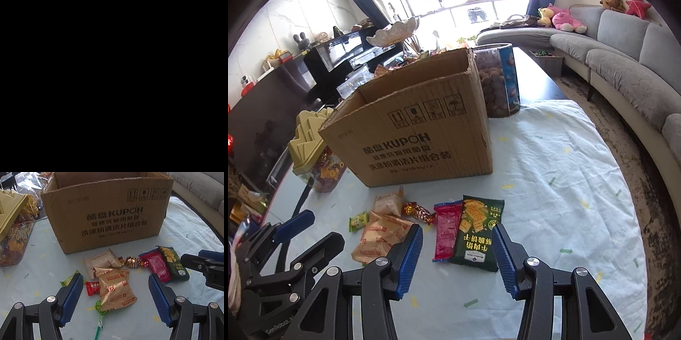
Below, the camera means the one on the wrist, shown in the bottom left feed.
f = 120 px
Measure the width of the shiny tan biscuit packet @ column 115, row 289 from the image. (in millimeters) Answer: 45
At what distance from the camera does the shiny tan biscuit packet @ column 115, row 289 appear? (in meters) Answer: 0.164
